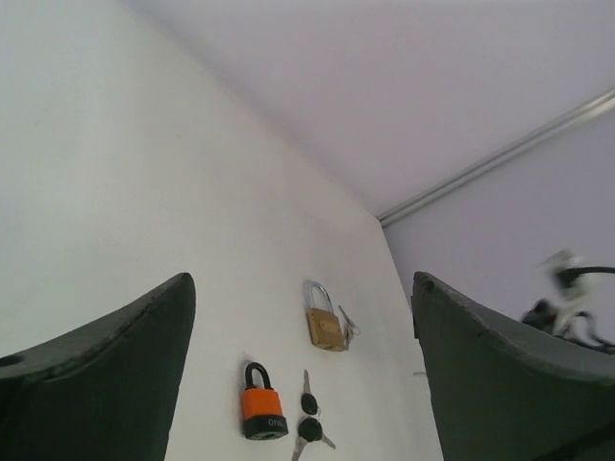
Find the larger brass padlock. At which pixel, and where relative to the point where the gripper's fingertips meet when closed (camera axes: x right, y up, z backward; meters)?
[324,322], offset (0.024, -0.107, -0.413)

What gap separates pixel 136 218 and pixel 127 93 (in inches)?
6.73

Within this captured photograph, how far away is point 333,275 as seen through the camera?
69.6cm

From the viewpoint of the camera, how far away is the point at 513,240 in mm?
924

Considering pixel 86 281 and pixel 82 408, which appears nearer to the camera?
pixel 82 408

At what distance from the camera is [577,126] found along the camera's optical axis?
0.933m

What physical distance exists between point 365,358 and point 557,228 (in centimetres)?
54.4

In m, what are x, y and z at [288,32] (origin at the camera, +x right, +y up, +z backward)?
(-0.030, 0.313, -0.650)

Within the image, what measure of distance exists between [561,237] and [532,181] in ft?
0.492

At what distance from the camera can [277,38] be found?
656 millimetres

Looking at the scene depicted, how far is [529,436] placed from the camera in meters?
0.071

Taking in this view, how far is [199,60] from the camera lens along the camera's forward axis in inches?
25.85

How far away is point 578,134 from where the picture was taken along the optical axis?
925 millimetres

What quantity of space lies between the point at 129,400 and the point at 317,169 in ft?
2.646

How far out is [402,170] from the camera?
3.235 feet

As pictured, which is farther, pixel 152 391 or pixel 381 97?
pixel 381 97

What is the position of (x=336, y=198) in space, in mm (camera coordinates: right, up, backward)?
(63, 69, -893)

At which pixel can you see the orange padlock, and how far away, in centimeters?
[261, 408], 38.0 centimeters

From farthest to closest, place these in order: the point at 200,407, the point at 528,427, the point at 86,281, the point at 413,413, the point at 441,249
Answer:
the point at 441,249
the point at 413,413
the point at 200,407
the point at 86,281
the point at 528,427
